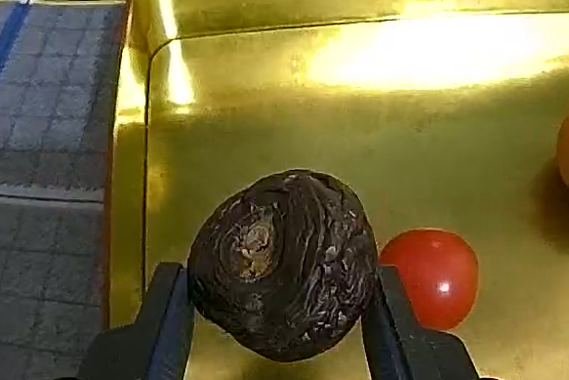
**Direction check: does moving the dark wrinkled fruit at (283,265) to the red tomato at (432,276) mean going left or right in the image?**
right

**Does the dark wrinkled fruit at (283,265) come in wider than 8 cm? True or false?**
False.

